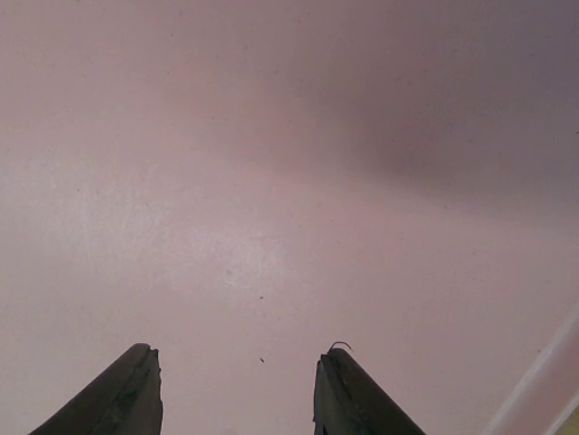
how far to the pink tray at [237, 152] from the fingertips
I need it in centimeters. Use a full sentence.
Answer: Measured from the fingertips, the pink tray at [237, 152] is 6.6 cm away.
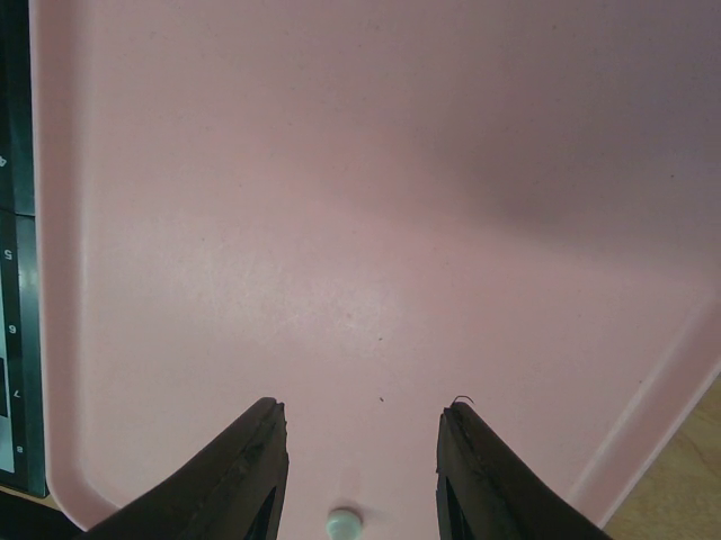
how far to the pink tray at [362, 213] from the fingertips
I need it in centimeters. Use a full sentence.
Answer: Measured from the fingertips, the pink tray at [362, 213] is 6.9 cm away.
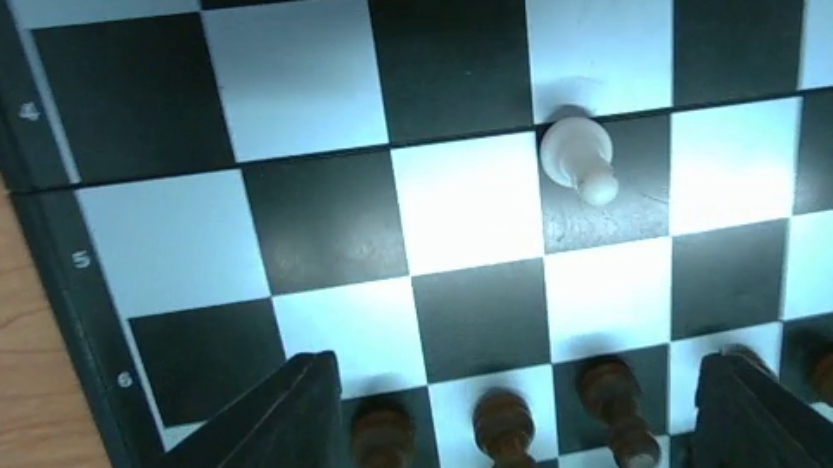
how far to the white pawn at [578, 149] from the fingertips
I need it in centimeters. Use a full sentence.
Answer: Measured from the fingertips, the white pawn at [578, 149] is 6.0 cm away.
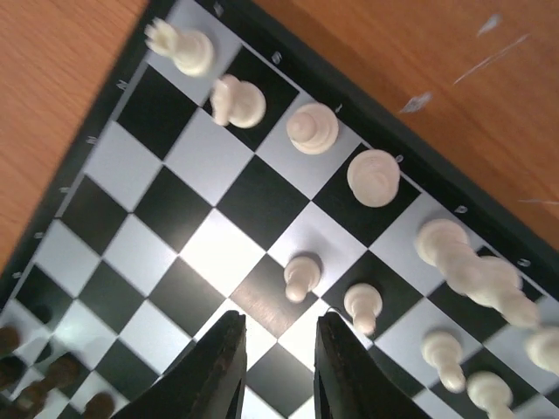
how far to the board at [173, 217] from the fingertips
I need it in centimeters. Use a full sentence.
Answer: Measured from the fingertips, the board at [173, 217] is 9.0 cm away.
